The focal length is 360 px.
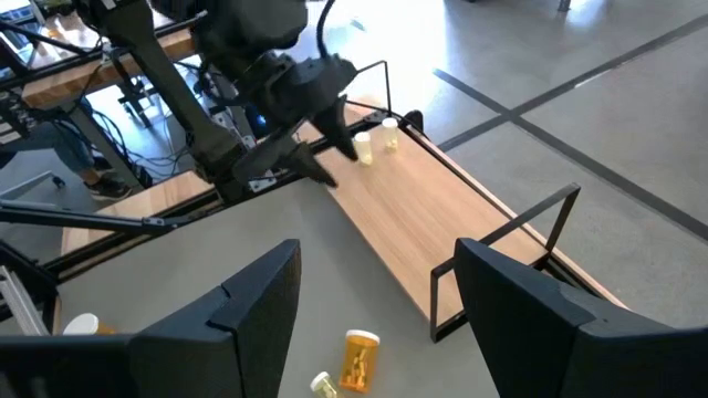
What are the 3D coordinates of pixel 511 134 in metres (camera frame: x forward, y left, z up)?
(1.960, -0.864, 0.346)

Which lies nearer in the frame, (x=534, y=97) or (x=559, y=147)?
(x=559, y=147)

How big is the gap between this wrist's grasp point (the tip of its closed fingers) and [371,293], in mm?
458

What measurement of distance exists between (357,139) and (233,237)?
29.6 cm

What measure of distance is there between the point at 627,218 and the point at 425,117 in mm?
1143

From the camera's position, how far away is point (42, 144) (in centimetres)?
159.1

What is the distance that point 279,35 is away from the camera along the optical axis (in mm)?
304

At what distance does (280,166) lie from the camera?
14.50 inches

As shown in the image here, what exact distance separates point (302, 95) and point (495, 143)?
5.895 ft

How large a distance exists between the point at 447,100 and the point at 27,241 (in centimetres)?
235.2

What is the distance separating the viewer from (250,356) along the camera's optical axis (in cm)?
6.8

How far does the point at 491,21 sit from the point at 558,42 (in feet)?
1.96

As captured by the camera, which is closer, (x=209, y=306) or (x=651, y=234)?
(x=209, y=306)

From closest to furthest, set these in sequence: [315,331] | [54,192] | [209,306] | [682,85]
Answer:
[209,306] → [315,331] → [682,85] → [54,192]

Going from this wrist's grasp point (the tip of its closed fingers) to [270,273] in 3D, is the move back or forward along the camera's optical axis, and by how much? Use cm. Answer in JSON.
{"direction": "back", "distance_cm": 2.7}

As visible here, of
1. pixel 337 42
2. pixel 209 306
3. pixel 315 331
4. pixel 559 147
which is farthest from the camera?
pixel 337 42

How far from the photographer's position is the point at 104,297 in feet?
2.04

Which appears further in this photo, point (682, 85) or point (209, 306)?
point (682, 85)

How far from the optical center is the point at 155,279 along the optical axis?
2.072ft

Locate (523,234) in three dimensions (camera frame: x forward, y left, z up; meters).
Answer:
(0.527, -0.250, -0.054)

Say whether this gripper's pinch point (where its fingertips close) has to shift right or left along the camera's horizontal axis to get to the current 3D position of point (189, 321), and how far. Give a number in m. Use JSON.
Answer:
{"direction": "left", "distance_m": 0.039}

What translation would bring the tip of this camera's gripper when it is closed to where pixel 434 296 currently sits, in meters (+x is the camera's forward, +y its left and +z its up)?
(0.276, -0.077, -0.087)

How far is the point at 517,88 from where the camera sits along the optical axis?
2.24 m

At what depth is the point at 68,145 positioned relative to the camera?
1.72 meters

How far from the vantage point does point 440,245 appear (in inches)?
21.06

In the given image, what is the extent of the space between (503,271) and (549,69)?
8.838 ft

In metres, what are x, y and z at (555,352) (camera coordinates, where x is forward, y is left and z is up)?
(0.063, -0.036, -0.027)
